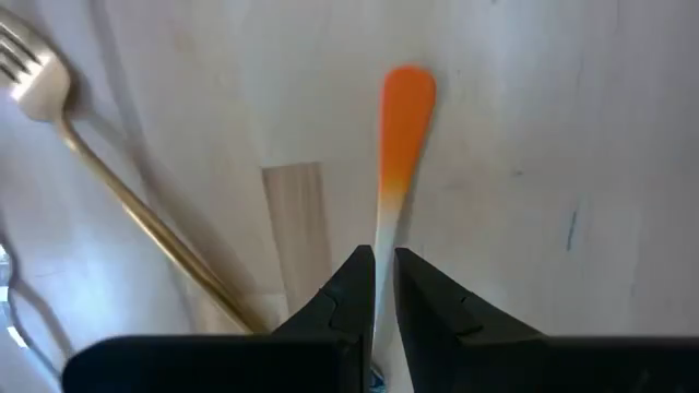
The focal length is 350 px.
Input: Is the gold fork near (37, 81) at a shallower depth than point (84, 305)?
Output: yes
Input: How far apart, point to point, are point (545, 38) and point (382, 368)? Round it. Tell me briefly.
Output: That's roughly 14 cm.
Input: How far into the scene is point (176, 314), counting from the camera? Round it. Tell me briefly.
Output: Approximately 16 cm.
Input: Point (545, 38) or point (382, 368): which one is farther away from the camera? Tell me briefly.
Output: The farther one is point (382, 368).
Input: Which has more distance from the camera: point (222, 271) or point (544, 150)? Tell me briefly.
Output: The more distant is point (222, 271).
Input: Find the distance between point (156, 91) and the camera. Round it. Tell me briefly.
Output: It's 13 cm away.
Input: If you measured straight from point (222, 271) to the gold fork near (37, 81) with a ruler, what would you get? Round it. Tell me briefly.
Output: It comes to 10 cm.
